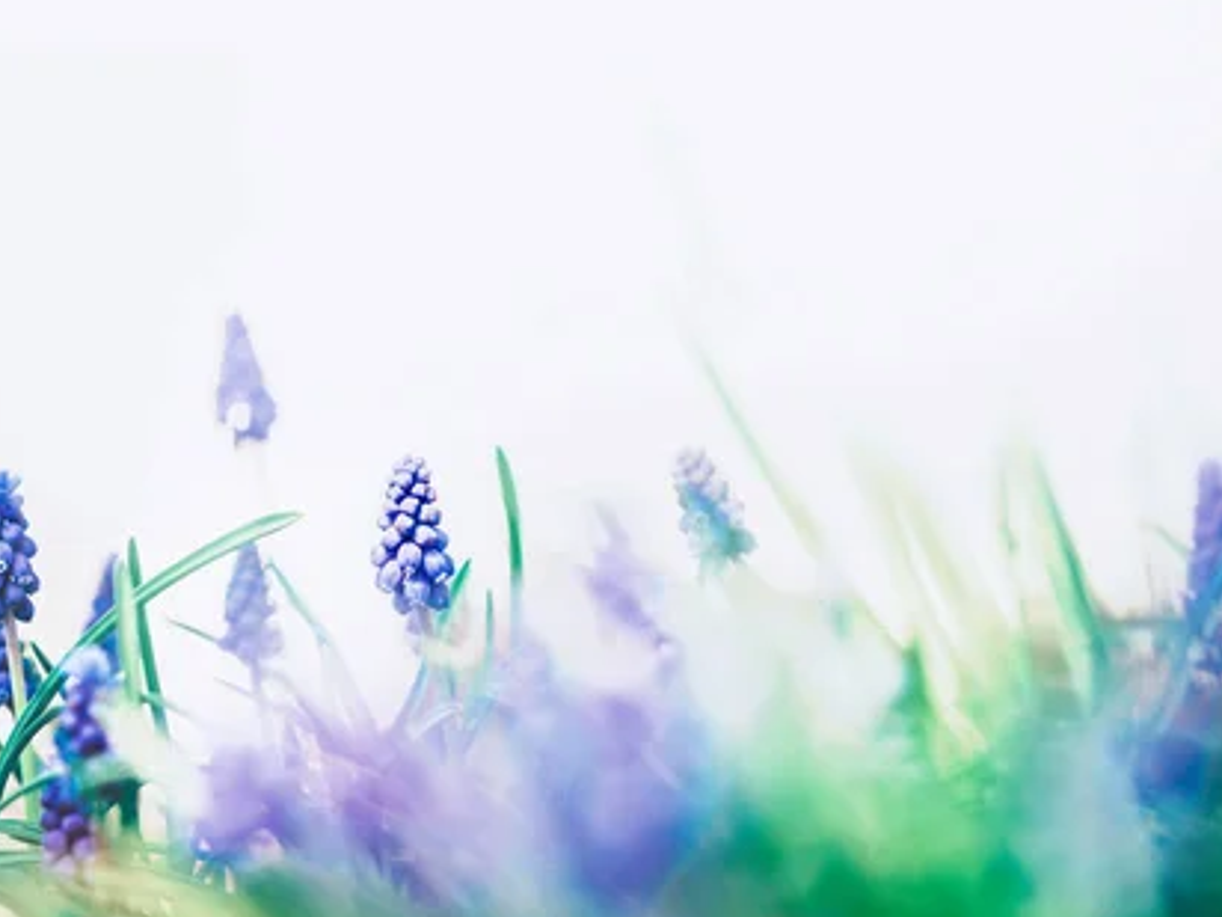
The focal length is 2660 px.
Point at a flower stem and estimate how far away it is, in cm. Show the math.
Location: (19, 707)
Endpoints: (10, 615), (34, 820)
Size in the image = sqrt((34 - 10)^2 + (820 - 615)^2) = 206 px
True size: about 5.3 cm
Distance from the camera = focal length * true size / size in the image = 2660 * 5.3 / 206 = 68.4 cm
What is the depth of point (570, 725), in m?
0.511
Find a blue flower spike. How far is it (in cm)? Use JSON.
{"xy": [1, 586], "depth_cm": 67.5}
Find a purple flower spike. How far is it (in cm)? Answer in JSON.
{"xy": [1214, 538], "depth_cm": 59.8}
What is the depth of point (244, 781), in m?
0.529
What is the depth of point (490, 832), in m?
0.499
